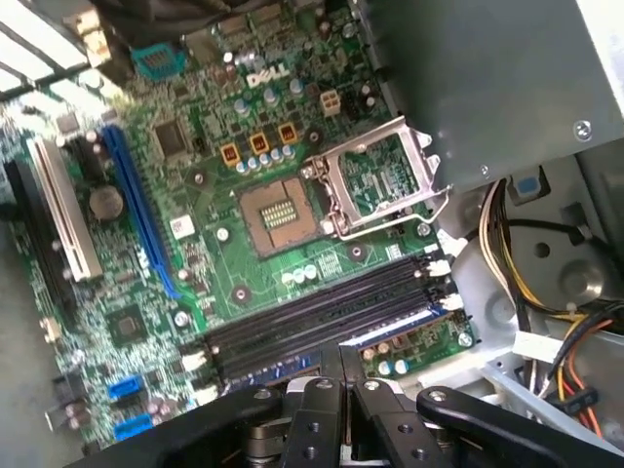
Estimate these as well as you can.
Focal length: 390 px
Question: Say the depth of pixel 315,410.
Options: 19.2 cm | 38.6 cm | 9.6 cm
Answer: 9.6 cm

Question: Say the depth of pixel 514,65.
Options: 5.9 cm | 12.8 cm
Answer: 12.8 cm

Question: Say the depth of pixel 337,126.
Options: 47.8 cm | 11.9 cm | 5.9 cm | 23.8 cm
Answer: 23.8 cm

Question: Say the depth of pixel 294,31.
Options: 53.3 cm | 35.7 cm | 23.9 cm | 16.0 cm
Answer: 23.9 cm

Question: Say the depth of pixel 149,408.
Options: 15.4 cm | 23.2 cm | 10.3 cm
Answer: 23.2 cm

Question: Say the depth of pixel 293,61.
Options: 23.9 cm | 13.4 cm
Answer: 23.9 cm

